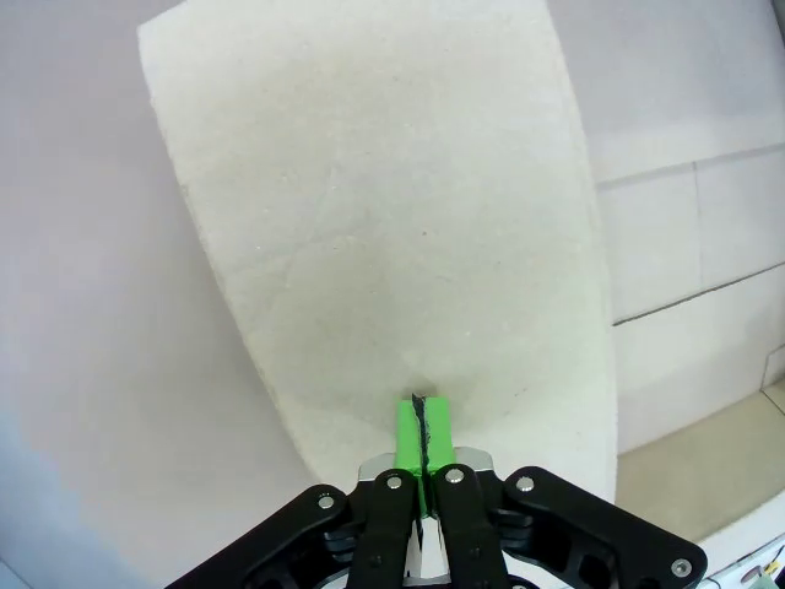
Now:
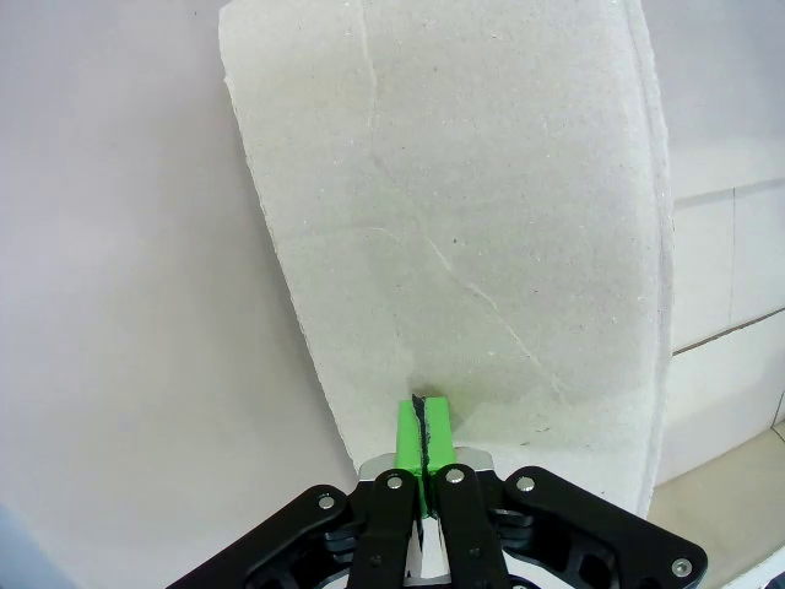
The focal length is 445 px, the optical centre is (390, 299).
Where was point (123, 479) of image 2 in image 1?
[168, 442]
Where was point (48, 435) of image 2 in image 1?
[100, 407]
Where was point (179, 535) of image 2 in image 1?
[217, 494]
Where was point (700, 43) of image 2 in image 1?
[651, 36]
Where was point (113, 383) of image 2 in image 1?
[162, 354]
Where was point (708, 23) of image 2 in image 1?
[658, 18]
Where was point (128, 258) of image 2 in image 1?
[176, 245]
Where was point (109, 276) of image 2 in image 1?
[160, 262]
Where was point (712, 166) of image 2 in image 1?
[668, 144]
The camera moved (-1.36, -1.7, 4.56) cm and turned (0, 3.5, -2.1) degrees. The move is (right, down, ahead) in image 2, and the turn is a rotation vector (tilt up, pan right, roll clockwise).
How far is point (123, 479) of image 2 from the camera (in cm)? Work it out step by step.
Match in image 1: (168, 442)
Lens distortion: too large to triangulate
Depth ≈ 24.2 cm
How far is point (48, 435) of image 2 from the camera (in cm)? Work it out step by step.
Match in image 1: (100, 407)
Lens distortion: too large to triangulate
Depth ≈ 22.9 cm
